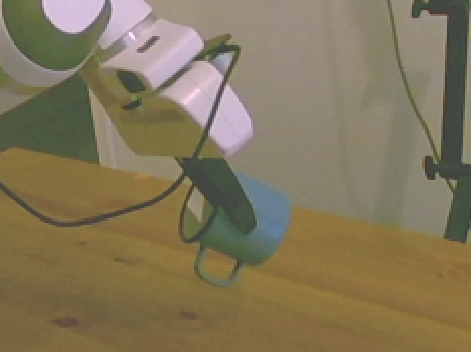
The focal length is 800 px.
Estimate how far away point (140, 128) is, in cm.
75.9
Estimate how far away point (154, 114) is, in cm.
71.6
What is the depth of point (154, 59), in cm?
64.8
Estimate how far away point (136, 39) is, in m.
0.68
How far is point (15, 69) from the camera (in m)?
0.60
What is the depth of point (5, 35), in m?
0.59
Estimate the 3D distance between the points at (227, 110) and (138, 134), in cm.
14.9
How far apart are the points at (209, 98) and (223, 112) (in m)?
0.02
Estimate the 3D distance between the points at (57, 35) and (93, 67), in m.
0.10
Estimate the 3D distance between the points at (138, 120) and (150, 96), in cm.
9.6
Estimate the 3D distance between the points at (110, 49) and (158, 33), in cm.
4.5
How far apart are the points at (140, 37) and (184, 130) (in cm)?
8.8
